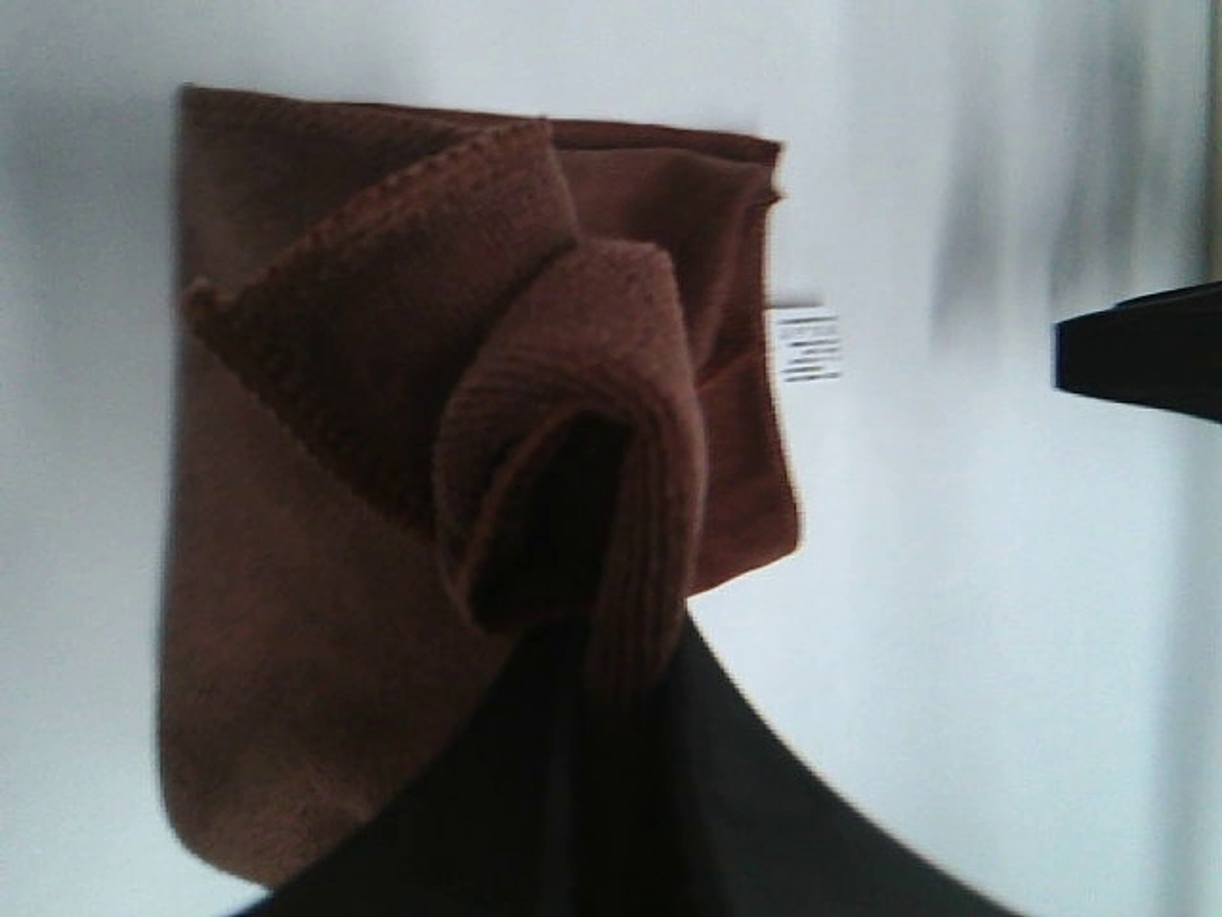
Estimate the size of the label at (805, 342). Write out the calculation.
Real size ≈ 2.6 cm
Endpoints: (800, 302), (811, 380)
Size in the image = √((811 - 800)² + (380 - 302)²) = 79 px
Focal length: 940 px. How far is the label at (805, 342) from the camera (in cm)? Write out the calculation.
Depth = focal length · real size / size in the image = 940 · 2.6 / 79 = 30.9 cm
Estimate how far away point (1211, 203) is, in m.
0.457
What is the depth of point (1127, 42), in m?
0.402
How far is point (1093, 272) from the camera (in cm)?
40.4
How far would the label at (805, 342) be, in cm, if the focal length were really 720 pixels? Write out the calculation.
Depth = focal length · real size / size in the image = 720 · 2.6 / 79 = 23.7 cm
